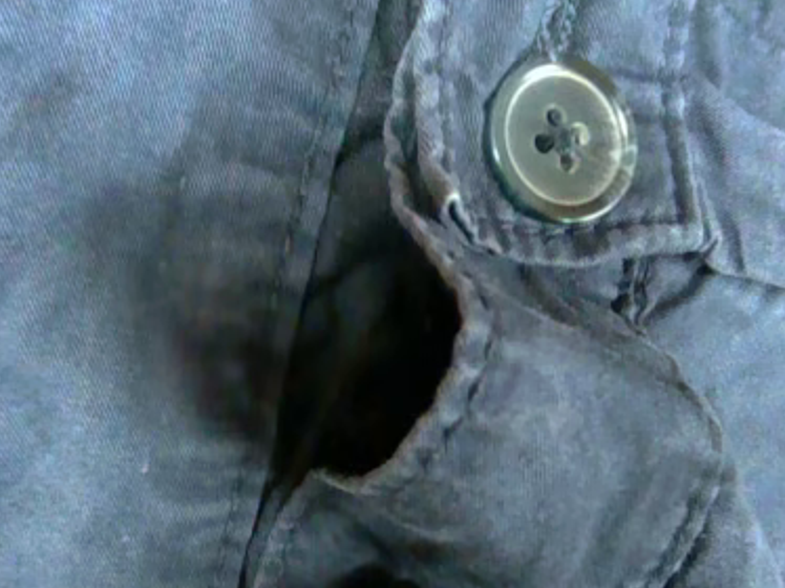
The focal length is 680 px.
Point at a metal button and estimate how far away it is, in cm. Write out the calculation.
Pixel: (561, 120)
Opposite edges: (561, 61), (561, 221)
Apparent size = 221 − 61 = 160 px
Real size ≈ 1.8 cm
Depth = focal length × real size ÷ apparent size = 680 × 1.8 ÷ 160 = 7.7 cm
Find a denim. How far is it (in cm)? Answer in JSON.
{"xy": [668, 423], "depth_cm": 7.7}
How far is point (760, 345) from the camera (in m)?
0.105
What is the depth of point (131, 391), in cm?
7.2
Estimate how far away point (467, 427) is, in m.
0.070
